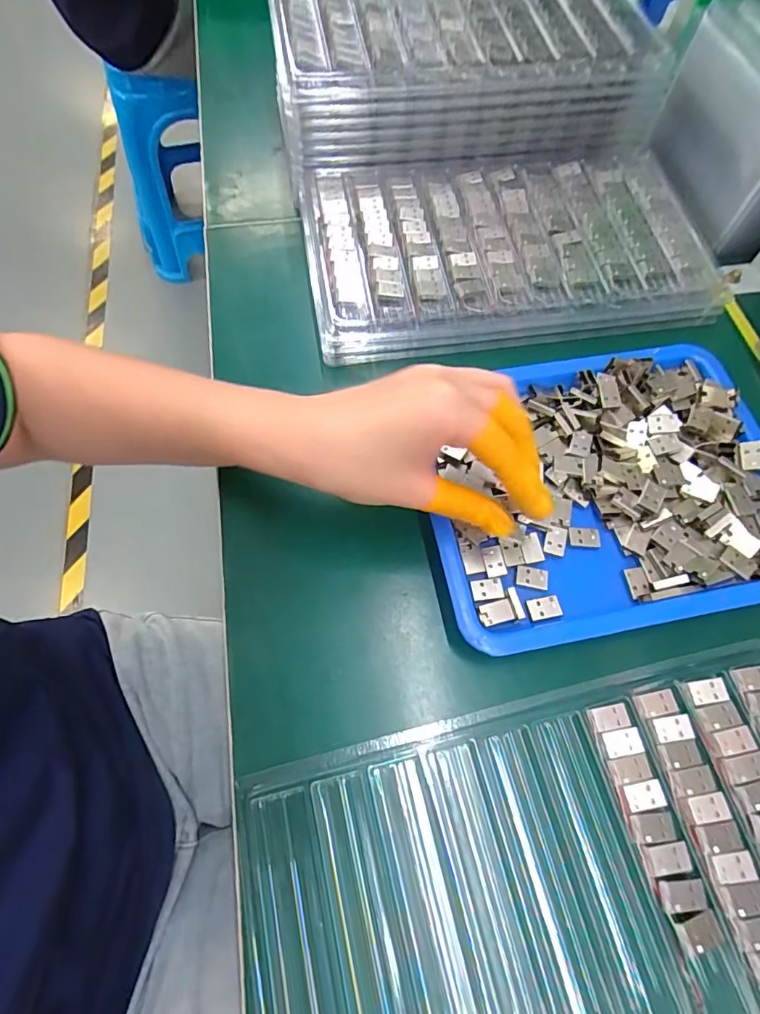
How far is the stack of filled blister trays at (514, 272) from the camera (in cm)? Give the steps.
Edges: (311, 297), (712, 256)
Actual size ~ 30.6 cm
Apparent size = sqrt((712 - 311)**2 + (297 - 256)**2) = 403 px
Focal length ~ 510 px
Depth = focal length * actual size / apparent size = 510 * 30.6 / 403 = 38.7 cm
